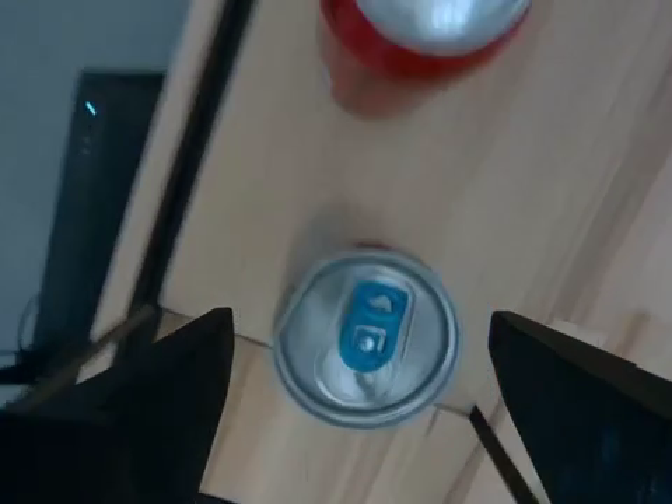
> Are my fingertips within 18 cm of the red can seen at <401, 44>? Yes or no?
yes
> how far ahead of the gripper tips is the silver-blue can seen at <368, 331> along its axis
10 mm ahead.
